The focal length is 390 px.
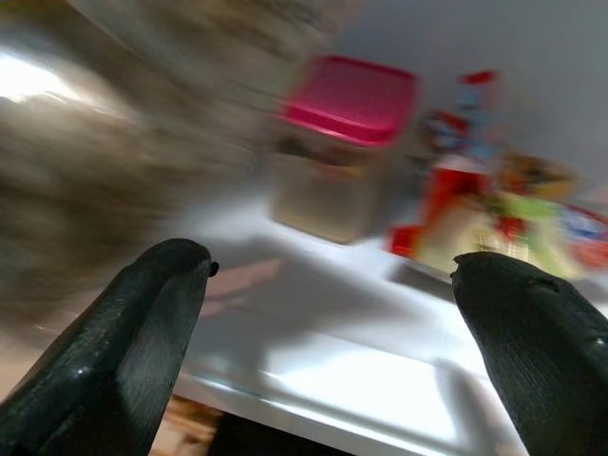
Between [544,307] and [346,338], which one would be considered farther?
[346,338]

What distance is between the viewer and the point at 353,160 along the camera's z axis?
0.544 ft

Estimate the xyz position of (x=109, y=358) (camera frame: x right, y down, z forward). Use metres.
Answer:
(-0.029, 0.020, 0.057)

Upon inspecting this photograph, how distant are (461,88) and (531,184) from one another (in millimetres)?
65

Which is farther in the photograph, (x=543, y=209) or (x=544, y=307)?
(x=543, y=209)

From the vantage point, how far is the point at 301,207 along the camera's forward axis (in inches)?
7.65

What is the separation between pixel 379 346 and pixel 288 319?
3.9 centimetres

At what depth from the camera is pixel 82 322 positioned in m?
0.062

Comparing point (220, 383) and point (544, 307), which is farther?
point (220, 383)

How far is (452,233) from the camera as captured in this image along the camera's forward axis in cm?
16.2

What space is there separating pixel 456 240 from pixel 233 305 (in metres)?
0.098

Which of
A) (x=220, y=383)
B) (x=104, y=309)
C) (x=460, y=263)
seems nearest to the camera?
(x=104, y=309)

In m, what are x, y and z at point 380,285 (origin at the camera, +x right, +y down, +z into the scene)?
(0.036, 0.029, 0.180)

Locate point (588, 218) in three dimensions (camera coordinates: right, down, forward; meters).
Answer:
(0.122, -0.003, 0.163)

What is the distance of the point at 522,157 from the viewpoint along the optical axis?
0.203 metres

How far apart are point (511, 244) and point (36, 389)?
0.528ft

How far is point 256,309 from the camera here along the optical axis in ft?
0.531

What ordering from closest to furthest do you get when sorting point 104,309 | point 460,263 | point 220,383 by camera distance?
point 104,309
point 460,263
point 220,383

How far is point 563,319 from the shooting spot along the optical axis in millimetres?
65

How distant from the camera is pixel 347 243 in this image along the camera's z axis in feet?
0.645

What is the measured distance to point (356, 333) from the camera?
159mm

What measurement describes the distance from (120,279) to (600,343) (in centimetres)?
8.2

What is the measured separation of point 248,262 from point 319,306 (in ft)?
0.130
